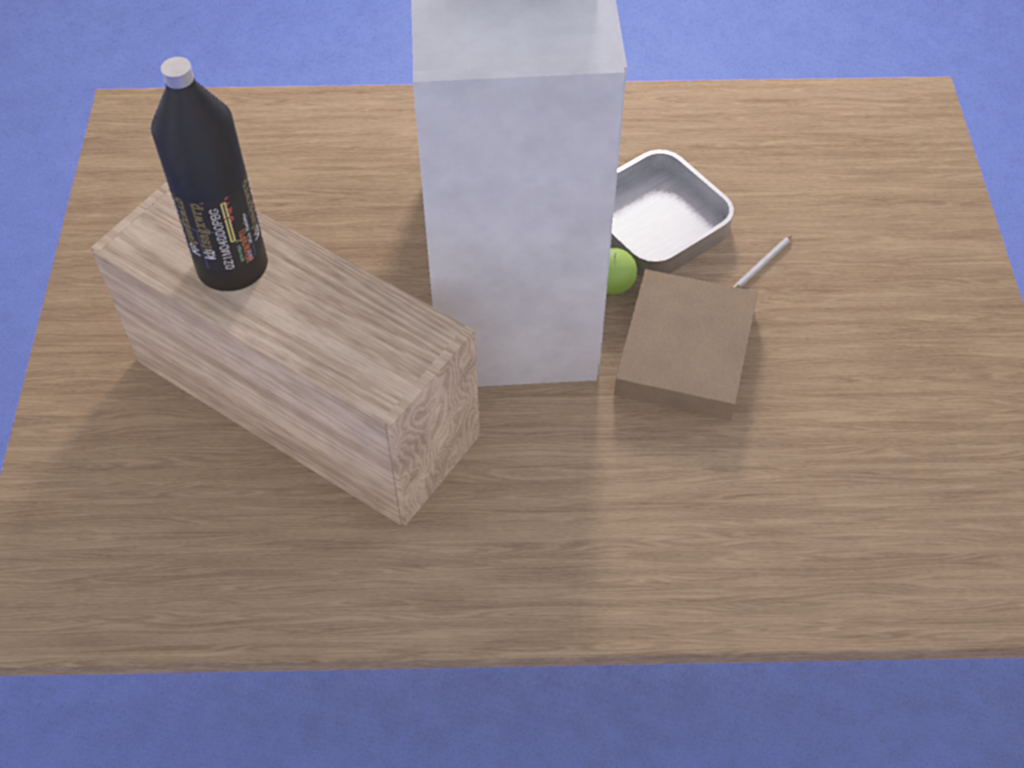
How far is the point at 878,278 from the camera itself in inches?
72.18

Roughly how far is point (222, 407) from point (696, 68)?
1.77 meters

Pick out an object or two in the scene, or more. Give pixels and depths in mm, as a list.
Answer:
- box [686, 345]: 1714 mm
- pencil [762, 262]: 1840 mm

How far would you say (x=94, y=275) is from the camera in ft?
6.04

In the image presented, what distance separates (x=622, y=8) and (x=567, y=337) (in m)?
1.77

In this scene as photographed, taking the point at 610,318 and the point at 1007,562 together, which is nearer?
the point at 1007,562

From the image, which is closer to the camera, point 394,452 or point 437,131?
point 437,131

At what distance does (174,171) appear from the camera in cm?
136.4

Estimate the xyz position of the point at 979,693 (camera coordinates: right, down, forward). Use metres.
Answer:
(0.793, 0.525, 2.142)

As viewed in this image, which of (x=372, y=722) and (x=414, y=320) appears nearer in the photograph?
(x=414, y=320)

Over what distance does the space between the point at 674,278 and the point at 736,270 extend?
0.384ft

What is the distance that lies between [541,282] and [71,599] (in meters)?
0.69

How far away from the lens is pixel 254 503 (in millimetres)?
1623

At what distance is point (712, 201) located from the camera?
190.1 cm

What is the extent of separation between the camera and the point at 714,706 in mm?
2130

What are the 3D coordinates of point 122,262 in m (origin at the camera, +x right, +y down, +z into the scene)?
(-0.479, -0.149, 1.551)

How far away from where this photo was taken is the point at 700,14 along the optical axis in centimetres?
315.2

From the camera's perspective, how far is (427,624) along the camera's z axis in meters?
1.53
